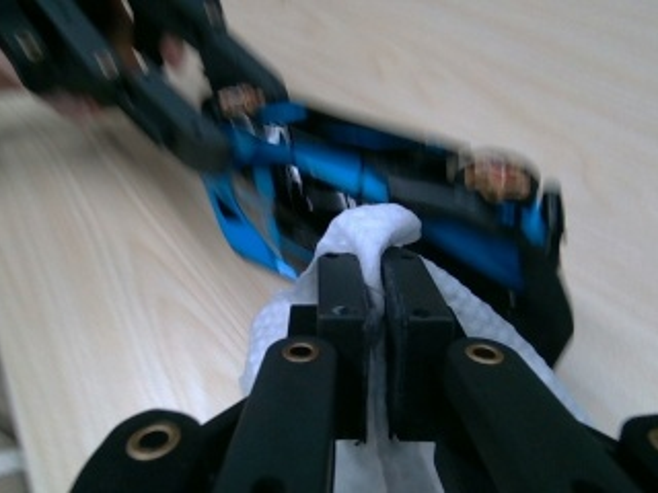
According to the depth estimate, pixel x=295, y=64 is 28.7 centimeters from the camera.
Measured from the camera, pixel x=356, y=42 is 29.2 centimeters away.
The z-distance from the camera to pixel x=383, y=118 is 23.9 centimeters.
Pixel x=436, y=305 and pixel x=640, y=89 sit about 22.2 centimeters from each other.
